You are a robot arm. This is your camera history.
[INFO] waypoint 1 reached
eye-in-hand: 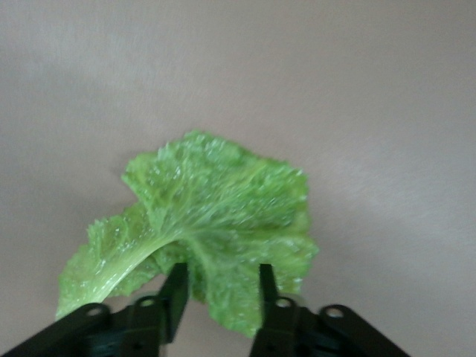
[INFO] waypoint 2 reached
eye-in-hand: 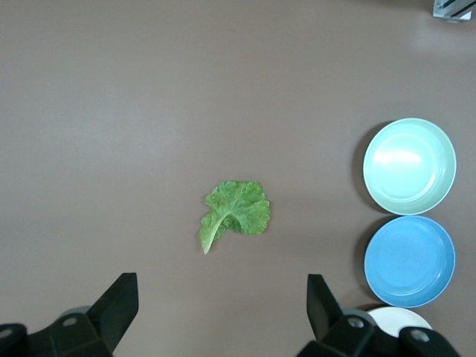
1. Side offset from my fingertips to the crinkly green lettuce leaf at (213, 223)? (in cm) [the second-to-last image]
left: 0.6 cm
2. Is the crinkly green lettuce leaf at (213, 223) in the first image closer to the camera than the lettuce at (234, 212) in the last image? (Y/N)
Y
